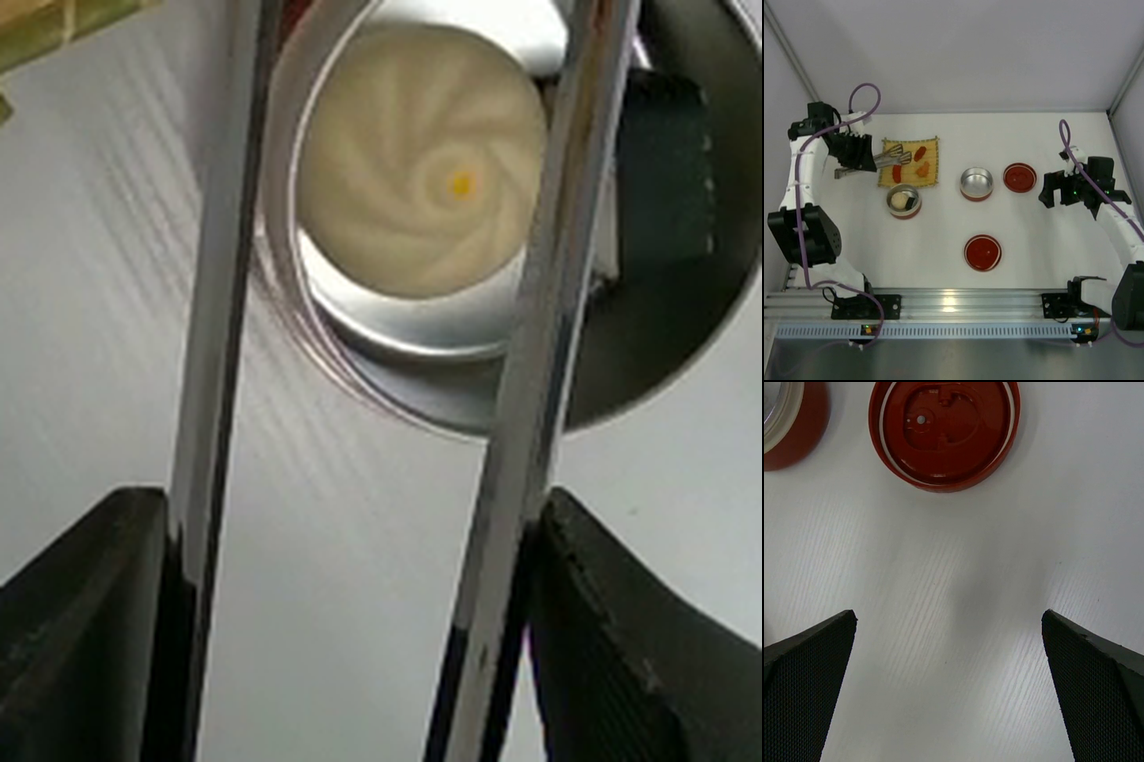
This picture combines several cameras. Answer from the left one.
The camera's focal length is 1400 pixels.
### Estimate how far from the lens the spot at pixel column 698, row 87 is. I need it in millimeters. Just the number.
301

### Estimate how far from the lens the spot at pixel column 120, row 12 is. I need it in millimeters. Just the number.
283

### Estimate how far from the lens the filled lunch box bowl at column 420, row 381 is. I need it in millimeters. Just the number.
324

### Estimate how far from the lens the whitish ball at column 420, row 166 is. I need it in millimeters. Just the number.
286

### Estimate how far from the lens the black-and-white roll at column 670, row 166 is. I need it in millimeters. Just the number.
298

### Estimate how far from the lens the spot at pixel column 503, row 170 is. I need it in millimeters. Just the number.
292

